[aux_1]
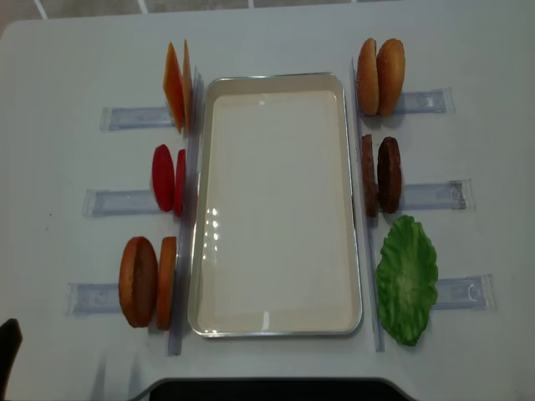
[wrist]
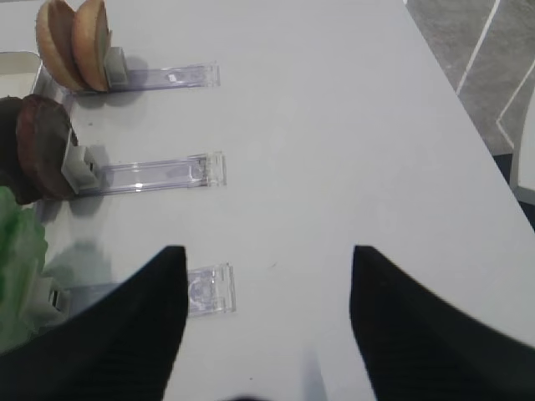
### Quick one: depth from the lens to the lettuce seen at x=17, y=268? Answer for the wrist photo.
Around 0.234 m

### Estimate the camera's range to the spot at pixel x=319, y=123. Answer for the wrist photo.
Around 0.426 m

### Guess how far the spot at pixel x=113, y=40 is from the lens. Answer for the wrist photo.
Around 0.498 m

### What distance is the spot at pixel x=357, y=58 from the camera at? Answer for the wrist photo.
Around 0.494 m

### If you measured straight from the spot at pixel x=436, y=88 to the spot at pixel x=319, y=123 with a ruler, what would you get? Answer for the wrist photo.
Around 0.149 m

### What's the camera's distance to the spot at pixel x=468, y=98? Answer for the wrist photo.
Around 1.610 m

